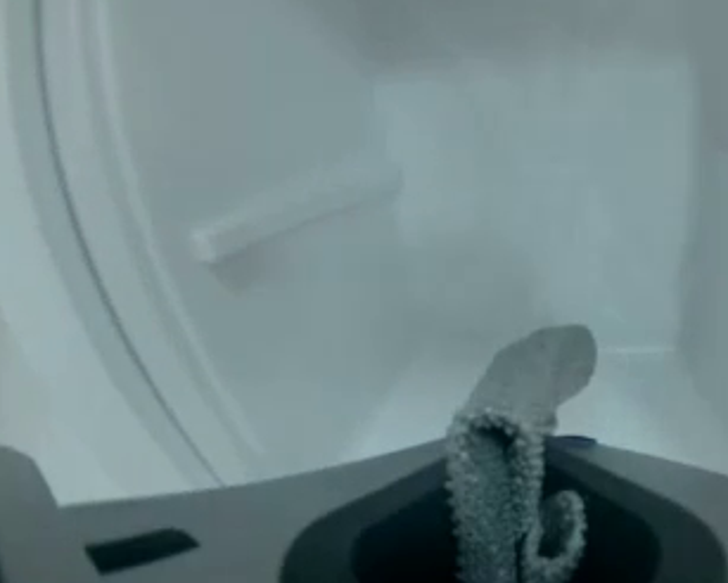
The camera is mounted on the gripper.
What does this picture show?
A grey piece of fabric is in front of a dark gripper part, with a pale, rounded interior like a dryer drum behind it.
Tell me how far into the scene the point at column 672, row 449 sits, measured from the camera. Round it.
0.15m
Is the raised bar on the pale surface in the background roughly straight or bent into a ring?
Roughly straight
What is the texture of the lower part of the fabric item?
It is knobbly, with a bumpy, looped surface.
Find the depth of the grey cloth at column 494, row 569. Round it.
0.08m
